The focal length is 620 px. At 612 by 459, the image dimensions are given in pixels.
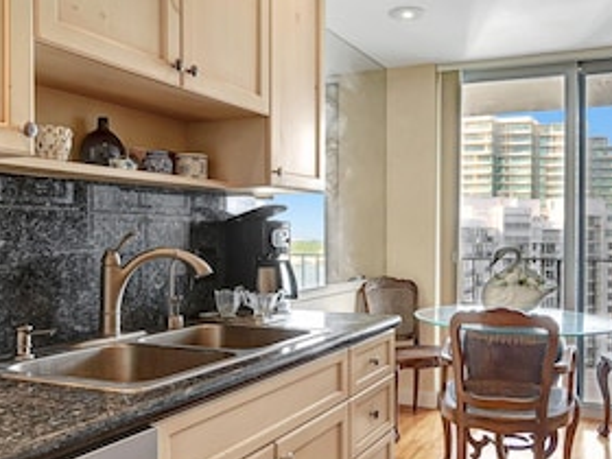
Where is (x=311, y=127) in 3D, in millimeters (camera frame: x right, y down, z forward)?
(31, -409, 2498)

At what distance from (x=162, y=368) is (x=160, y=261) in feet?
1.71

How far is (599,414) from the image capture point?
13.3 feet

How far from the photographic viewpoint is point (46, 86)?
1.85 meters

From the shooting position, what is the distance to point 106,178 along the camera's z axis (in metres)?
1.84

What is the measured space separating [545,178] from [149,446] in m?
3.78

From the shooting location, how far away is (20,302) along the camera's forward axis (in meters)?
1.72

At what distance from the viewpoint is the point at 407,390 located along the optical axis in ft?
15.1

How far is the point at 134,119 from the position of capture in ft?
7.06

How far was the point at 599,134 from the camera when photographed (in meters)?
4.12

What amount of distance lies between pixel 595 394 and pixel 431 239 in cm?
159

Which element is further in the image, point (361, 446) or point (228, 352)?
point (361, 446)

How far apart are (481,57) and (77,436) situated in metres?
3.95

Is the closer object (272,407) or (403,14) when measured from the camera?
(272,407)

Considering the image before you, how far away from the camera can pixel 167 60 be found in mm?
1763

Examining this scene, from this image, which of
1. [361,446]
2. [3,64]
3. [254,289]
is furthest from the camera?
[254,289]

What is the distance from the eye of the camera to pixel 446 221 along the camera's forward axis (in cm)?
457

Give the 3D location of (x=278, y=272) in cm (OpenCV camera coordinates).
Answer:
(-10, 16, 242)

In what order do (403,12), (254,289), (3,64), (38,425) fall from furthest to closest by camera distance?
(403,12)
(254,289)
(3,64)
(38,425)

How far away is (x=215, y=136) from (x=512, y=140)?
280 cm

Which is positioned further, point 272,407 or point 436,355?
point 436,355

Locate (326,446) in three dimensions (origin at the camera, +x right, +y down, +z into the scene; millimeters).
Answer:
(69, 641, 1848)

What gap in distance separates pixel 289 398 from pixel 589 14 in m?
2.85
